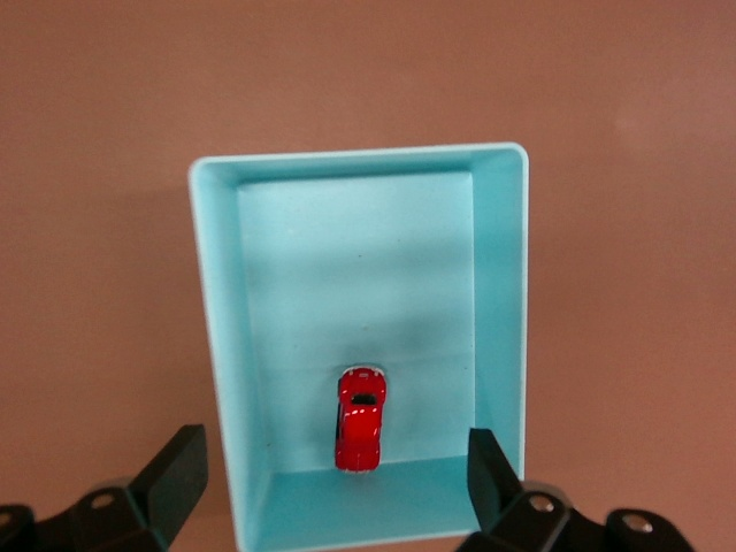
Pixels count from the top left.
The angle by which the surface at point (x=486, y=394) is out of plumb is 2 deg.
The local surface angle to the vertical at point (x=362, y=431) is 83 deg.
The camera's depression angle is 79 deg.
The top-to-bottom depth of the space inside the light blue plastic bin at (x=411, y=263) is 10.0 cm.
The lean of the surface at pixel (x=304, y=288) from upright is 90 deg.
